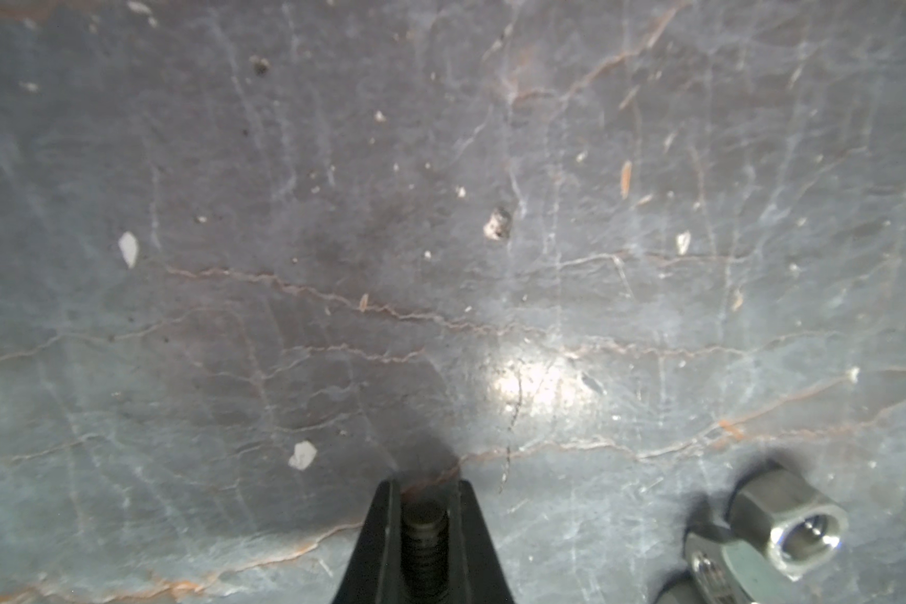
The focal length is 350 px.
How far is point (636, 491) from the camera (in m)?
0.10
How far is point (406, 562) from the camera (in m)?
0.07
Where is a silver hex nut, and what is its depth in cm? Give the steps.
Pixel: (784, 516)
Opposite edges: (762, 554), (812, 487)
Span in pixels = sqrt((812 - 762)^2 + (554 - 487)^2) = 84 px
Physical span: about 2.2 cm
Depth = focal length * physical span / span in pixels = 350 * 2.2 / 84 = 9.2 cm
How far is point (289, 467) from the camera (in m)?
0.09
